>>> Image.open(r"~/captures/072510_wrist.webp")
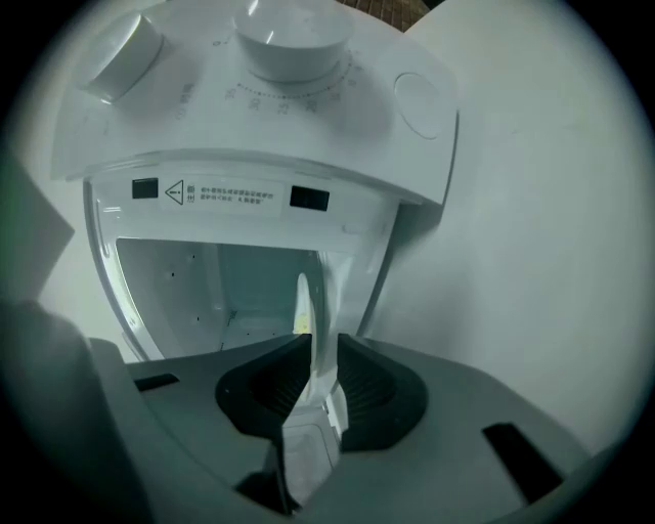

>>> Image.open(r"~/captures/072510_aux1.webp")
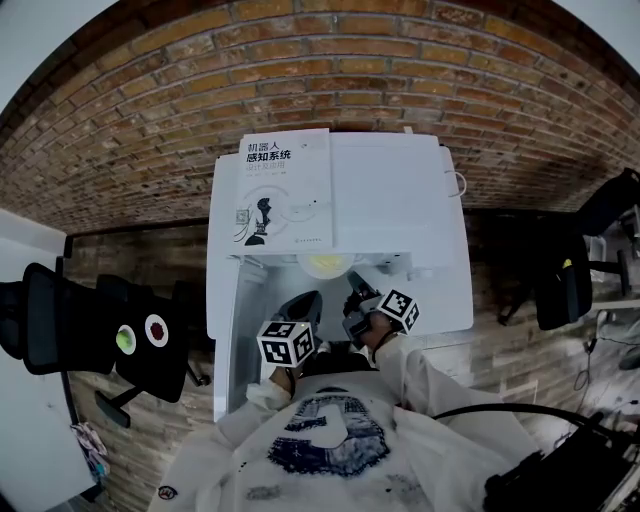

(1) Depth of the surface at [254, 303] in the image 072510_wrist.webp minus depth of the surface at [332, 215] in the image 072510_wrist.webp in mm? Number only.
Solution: 287
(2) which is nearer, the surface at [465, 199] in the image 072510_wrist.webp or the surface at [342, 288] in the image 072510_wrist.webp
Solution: surface at [465, 199] in the image 072510_wrist.webp
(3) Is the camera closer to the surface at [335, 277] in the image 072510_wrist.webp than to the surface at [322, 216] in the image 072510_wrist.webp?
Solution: No.
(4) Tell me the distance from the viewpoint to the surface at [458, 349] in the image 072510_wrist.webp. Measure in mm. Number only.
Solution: 66
